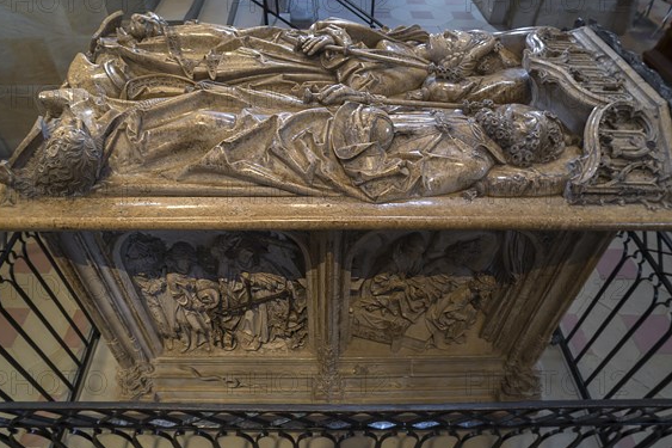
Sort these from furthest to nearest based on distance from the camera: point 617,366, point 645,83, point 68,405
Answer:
point 617,366
point 645,83
point 68,405

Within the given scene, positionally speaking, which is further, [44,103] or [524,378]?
[524,378]

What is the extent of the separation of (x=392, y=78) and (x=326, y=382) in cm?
162

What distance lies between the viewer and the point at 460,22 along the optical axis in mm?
5690

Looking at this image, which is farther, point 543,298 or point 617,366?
point 617,366

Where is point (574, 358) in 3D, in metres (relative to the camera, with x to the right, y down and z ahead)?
(1.47, 0.83, 2.89)

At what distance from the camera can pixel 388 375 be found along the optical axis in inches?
101

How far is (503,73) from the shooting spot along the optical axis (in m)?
2.38

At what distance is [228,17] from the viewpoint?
4202mm

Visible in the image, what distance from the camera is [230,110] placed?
6.84ft

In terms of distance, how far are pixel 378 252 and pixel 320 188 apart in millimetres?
499

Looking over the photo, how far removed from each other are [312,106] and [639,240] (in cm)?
177

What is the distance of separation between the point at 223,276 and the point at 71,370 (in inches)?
56.3

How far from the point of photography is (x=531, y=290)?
7.14 ft

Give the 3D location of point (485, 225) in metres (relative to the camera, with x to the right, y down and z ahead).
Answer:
(0.54, 0.00, 1.71)

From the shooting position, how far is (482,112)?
6.56 ft

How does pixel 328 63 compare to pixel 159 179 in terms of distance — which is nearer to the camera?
pixel 159 179

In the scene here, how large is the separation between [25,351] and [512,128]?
3.13m

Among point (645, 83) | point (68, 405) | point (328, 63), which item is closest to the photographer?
point (68, 405)

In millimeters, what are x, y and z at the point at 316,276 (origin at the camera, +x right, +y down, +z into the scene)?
(-85, 234, 2107)

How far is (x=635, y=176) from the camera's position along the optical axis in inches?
69.5

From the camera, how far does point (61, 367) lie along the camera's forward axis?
288cm

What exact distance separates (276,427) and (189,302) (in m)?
0.82
